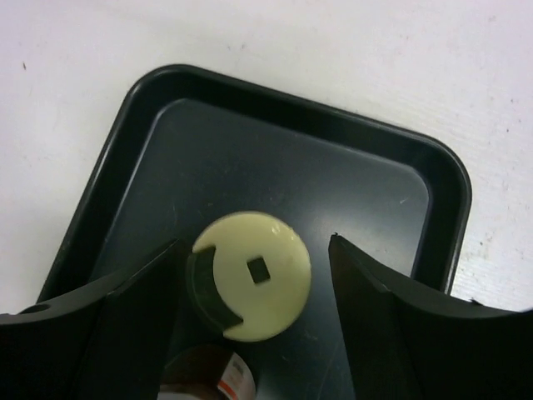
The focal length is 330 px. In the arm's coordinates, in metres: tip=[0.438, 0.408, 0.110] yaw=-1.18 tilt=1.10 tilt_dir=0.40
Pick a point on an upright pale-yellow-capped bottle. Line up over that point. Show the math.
Upright pale-yellow-capped bottle: pixel (258, 275)
Spot straight below the gripper: (257, 245)
Error right in the image ~ 0.003 m
Error up in the image ~ -0.014 m
Image right, in the arm's axes = (cos(yaw), sin(yaw)) = (cos(-1.18), sin(-1.18)) = (0.381, -0.925)
Image up, in the arm's axes = (-sin(yaw), cos(yaw)) = (0.925, 0.381)
Move = error right * image right + error up * image up = 0.003 * (0.381, -0.925) + (-0.014) * (0.925, 0.381) = (-0.012, -0.008) m
Goal = tip + move = (0.438, 0.408) + (-0.012, -0.008) = (0.426, 0.400) m
Length of the move = sqrt((-0.012)**2 + (-0.008)**2) = 0.014 m
Lined up before moving (within 0.02 m)? 0.014 < 0.02, so yes
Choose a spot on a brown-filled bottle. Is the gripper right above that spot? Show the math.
Brown-filled bottle: pixel (204, 375)
Spot straight below the gripper: (257, 245)
Error right in the image ~ -0.027 m
Error up in the image ~ -0.061 m
Image right, in the arm's axes = (cos(yaw), sin(yaw)) = (cos(-1.18), sin(-1.18)) = (0.381, -0.925)
Image up, in the arm's axes = (-sin(yaw), cos(yaw)) = (0.925, 0.381)
Move = error right * image right + error up * image up = -0.027 * (0.381, -0.925) + (-0.061) * (0.925, 0.381) = (-0.067, 0.002) m
Goal = tip + move = (0.438, 0.408) + (-0.067, 0.002) = (0.371, 0.410) m
Length of the move = sqrt((-0.067)**2 + 0.002**2) = 0.067 m
Lined up (within 0.02 m)? 0.067 >= 0.02, so no
